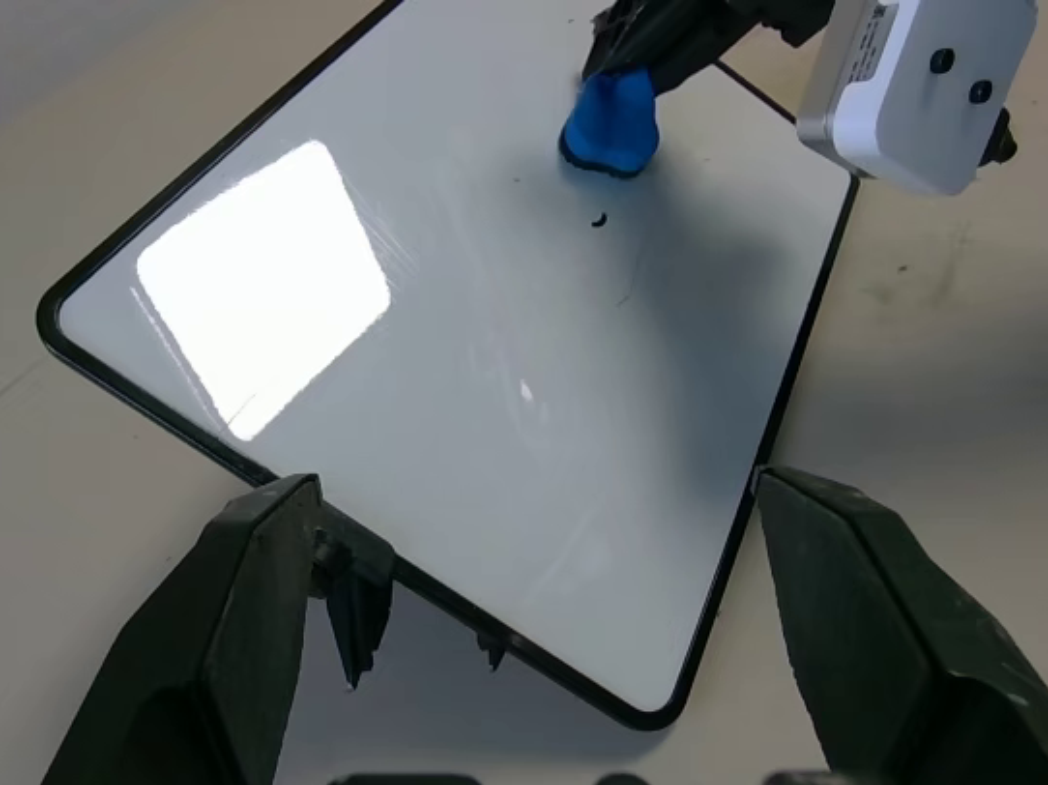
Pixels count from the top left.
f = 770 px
Q1. Hey, how wide's the blue eraser at (608, 136)?
A1. I'd put it at 3.5 cm.

Q2. At what distance from the camera does the blue eraser at (608, 136) appear?
A2. 28.3 cm or so.

